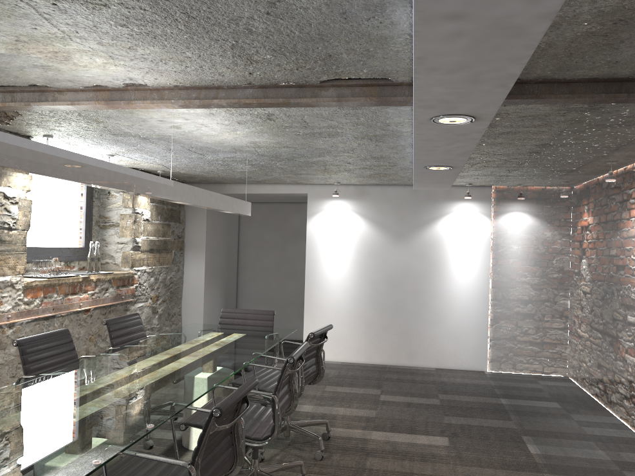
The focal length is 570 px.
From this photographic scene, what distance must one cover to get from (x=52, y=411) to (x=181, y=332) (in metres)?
2.07

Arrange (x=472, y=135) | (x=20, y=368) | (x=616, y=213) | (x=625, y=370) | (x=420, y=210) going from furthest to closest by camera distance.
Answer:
1. (x=420, y=210)
2. (x=20, y=368)
3. (x=472, y=135)
4. (x=616, y=213)
5. (x=625, y=370)

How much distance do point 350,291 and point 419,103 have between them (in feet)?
15.2

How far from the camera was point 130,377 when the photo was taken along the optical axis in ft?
9.36

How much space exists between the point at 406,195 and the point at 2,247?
14.2ft

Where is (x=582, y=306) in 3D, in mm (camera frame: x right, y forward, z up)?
(1386, 2987, -358)

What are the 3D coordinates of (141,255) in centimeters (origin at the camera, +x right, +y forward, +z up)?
(-189, 610, -19)

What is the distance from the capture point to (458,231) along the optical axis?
6.69m

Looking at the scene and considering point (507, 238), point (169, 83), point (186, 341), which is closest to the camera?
point (169, 83)

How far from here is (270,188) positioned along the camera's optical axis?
23.2 feet

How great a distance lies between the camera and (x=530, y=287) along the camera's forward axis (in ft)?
14.2

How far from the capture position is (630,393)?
2307 mm

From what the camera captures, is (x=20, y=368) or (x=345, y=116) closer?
(x=345, y=116)

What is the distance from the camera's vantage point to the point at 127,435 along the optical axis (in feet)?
6.55

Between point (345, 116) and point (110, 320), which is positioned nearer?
point (345, 116)

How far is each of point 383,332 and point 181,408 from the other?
4680 mm

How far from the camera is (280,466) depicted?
10.5 feet

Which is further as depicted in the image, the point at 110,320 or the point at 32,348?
the point at 110,320

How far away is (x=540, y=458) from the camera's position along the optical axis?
151 inches

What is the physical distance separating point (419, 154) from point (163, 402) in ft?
7.37

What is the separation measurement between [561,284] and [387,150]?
1.65 meters

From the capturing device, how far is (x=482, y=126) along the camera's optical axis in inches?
112

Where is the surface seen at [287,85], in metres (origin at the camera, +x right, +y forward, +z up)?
(-0.14, 2.68, 0.72)
